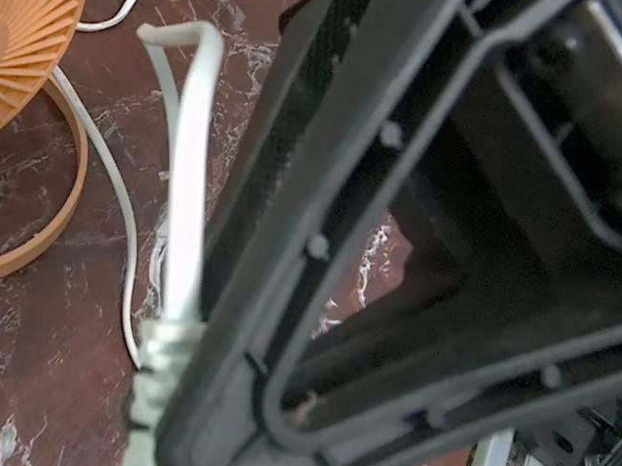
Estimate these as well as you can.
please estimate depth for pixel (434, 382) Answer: It's about 9.0 centimetres away.
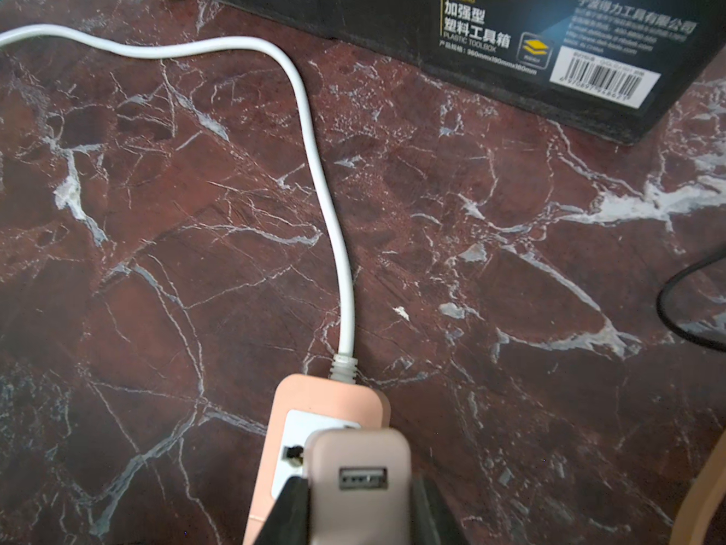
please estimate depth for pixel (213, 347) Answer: It's about 20.7 centimetres away.
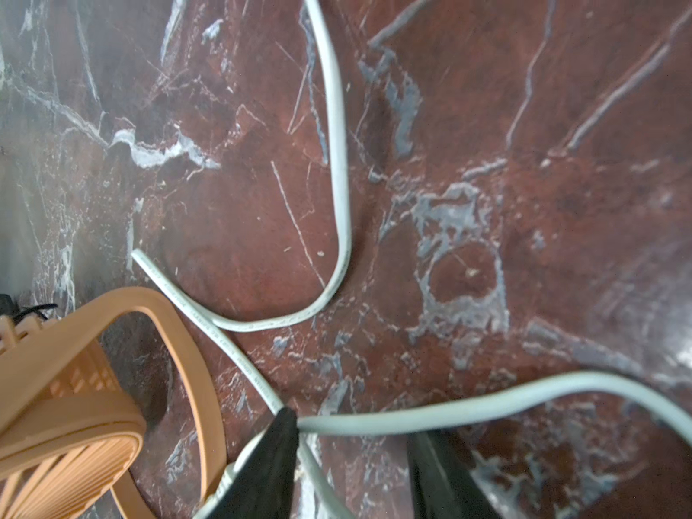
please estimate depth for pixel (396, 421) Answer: It's about 9.8 centimetres away.
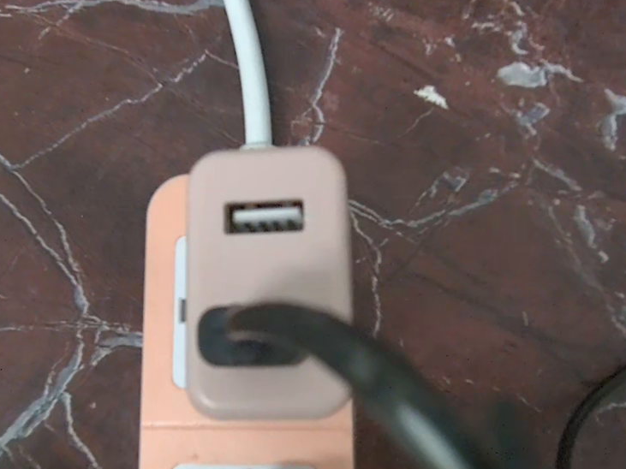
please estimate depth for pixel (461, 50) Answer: It's about 17.5 centimetres away.
